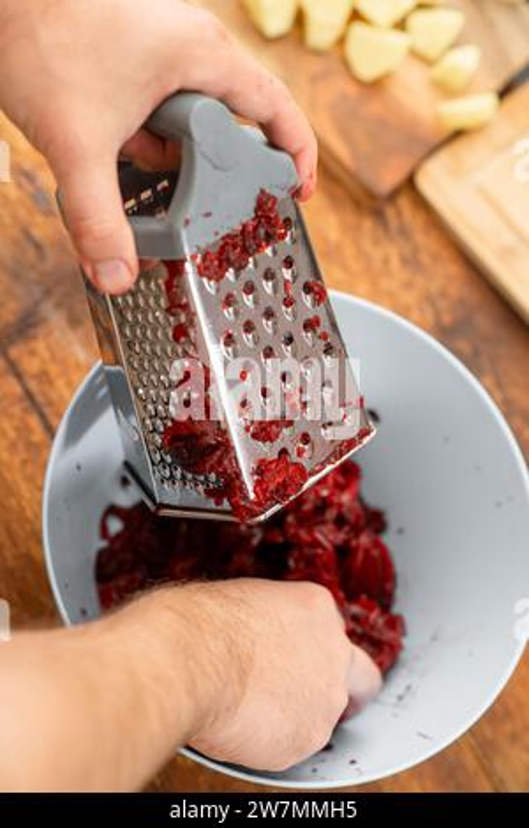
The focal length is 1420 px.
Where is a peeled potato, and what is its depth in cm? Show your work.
Location: (374, 50)
Endpoints: (346, 53), (408, 46)
Span in pixels = √((408 − 346)² + (53 − 46)²) = 62 px
Real span ≈ 4.5 cm
Distance = focal length × real span ÷ span in pixels = 1420 × 4.5 ÷ 62 = 103.1 cm
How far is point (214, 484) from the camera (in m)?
0.794
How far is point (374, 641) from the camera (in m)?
0.938
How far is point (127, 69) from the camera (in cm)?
76.2
